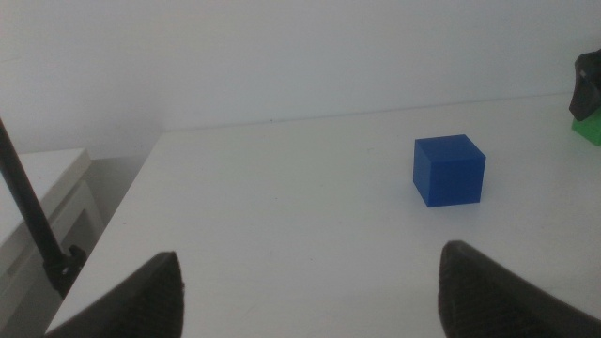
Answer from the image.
Q1. Would the thin dark rod at pixel 11,167 appear on the left or right if this photo were shown mirrored?
A1. Right

Q2. Would moving the thin dark rod at pixel 11,167 leftward in the camera view bring it horizontally closer to the blue cube at pixel 449,160?
A2. No

